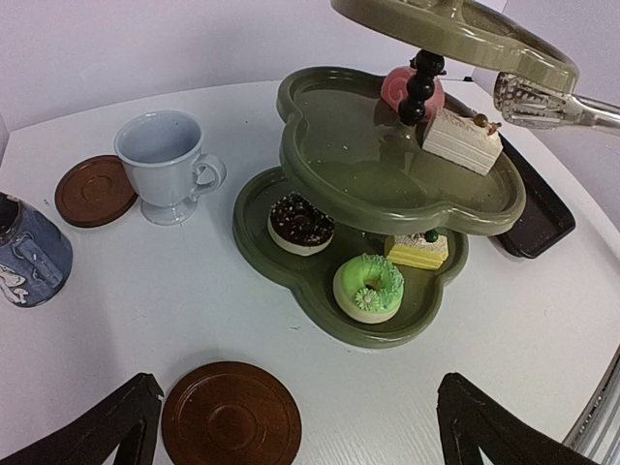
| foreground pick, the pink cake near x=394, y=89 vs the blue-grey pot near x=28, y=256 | blue-grey pot |
